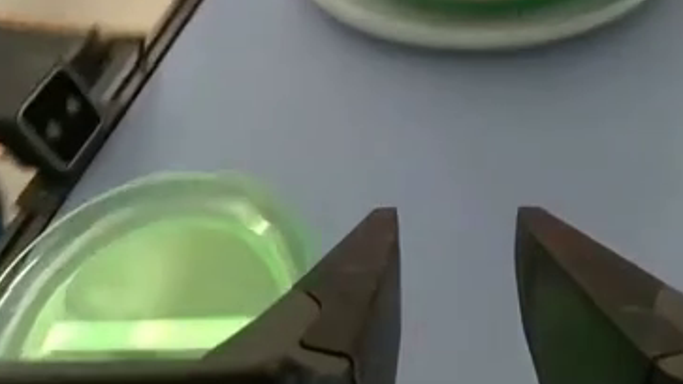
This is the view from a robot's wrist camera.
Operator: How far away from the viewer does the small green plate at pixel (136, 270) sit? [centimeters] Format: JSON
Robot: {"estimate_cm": 29.9}
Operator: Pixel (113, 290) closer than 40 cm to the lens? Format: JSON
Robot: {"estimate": true}
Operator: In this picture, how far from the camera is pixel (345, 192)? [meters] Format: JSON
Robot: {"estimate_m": 0.302}
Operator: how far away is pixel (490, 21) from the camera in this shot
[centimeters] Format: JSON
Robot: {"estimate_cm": 33.8}
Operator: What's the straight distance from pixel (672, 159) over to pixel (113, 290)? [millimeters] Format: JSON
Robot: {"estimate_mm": 265}
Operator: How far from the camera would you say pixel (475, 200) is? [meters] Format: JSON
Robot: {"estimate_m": 0.285}
